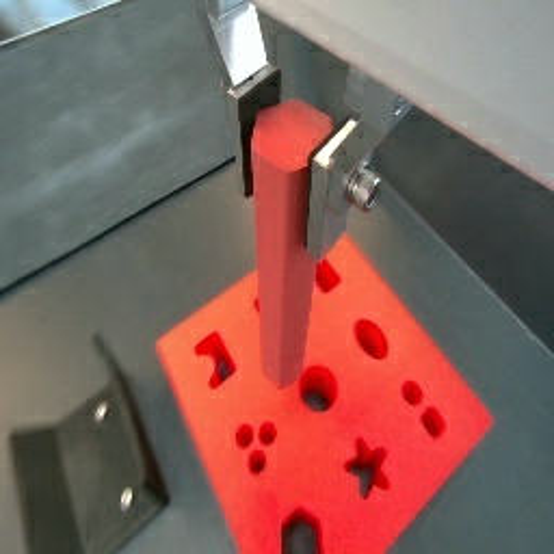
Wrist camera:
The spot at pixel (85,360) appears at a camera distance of 383 millimetres.
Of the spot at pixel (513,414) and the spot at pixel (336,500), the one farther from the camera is the spot at pixel (513,414).
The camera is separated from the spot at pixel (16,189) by 422 millimetres.
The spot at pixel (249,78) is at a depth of 126 millimetres.
